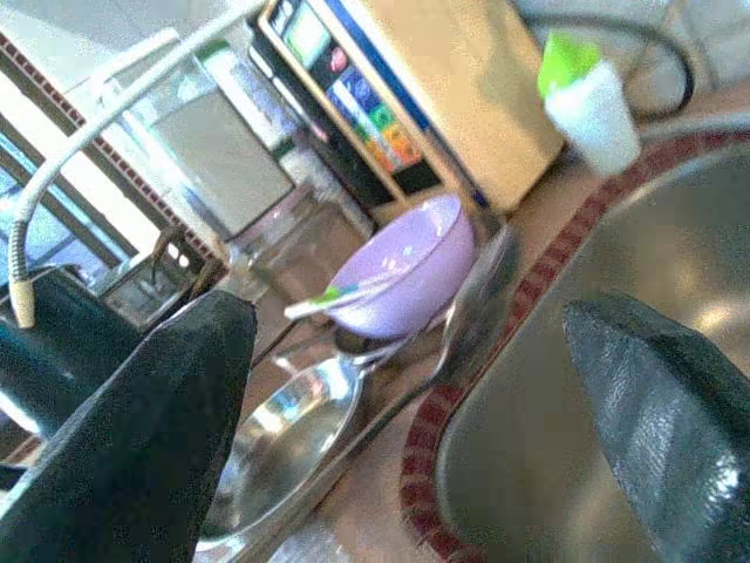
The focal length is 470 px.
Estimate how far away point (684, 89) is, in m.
0.358
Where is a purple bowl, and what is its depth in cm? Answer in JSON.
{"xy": [441, 264], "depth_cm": 33.3}
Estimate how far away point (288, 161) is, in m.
0.539
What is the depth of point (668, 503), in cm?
6.8
